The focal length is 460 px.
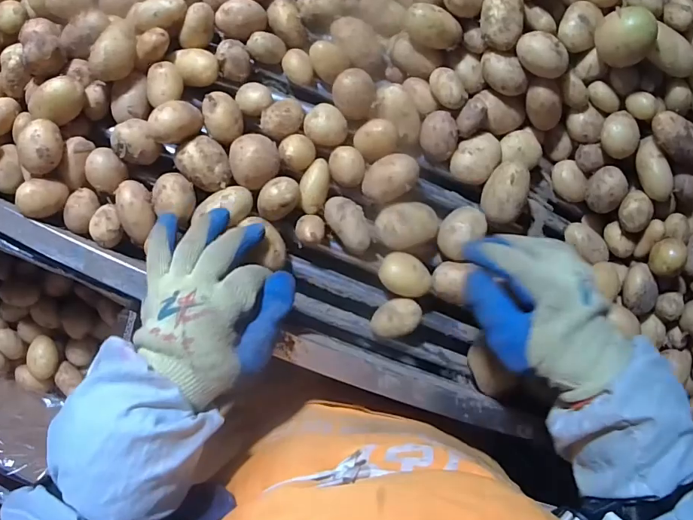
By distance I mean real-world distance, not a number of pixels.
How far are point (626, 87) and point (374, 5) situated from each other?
290mm

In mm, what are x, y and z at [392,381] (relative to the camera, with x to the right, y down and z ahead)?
(43, 108, 404)

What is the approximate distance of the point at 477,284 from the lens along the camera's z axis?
358mm

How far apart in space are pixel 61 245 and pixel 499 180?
423 mm

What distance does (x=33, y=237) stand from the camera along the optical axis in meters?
0.358

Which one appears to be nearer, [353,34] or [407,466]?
[407,466]

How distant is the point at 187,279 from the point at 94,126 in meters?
0.224

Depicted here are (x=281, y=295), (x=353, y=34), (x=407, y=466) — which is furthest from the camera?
(x=353, y=34)

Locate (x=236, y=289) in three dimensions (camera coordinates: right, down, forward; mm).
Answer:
(-81, 22, 334)

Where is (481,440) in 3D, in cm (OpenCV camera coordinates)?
(14.8, 18.9, 45.0)

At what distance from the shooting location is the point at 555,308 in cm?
31.0

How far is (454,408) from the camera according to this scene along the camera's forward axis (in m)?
0.417

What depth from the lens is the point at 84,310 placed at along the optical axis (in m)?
0.596

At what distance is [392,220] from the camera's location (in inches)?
16.91

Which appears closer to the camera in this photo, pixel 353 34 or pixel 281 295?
pixel 281 295

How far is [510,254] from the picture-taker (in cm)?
34.4

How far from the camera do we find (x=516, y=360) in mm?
329

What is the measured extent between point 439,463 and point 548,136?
36.8cm

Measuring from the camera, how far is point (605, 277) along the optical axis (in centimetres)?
43.7

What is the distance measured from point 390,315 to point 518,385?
0.163m

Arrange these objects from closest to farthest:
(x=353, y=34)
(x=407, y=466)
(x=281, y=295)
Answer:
(x=407, y=466), (x=281, y=295), (x=353, y=34)

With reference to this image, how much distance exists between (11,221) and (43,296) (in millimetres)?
258
